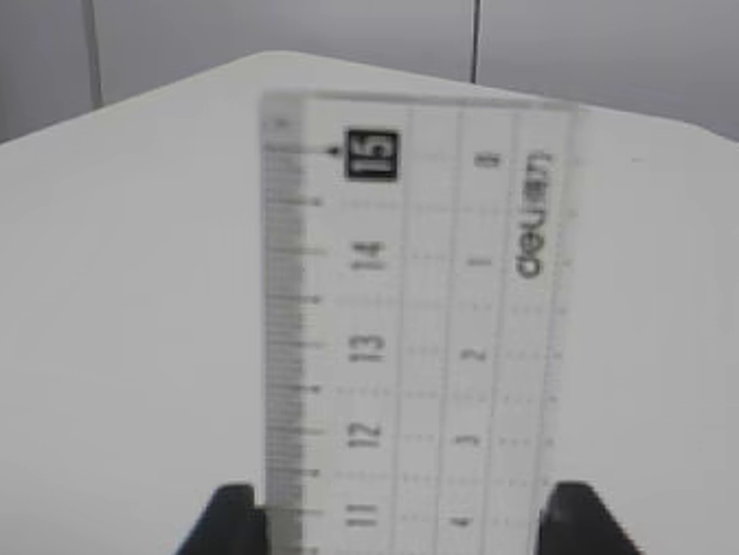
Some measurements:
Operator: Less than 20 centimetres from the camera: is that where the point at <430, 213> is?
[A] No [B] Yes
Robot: [B]
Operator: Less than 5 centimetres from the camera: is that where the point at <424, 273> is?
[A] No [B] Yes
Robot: [A]
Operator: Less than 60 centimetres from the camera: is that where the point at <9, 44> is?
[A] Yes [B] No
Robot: [B]
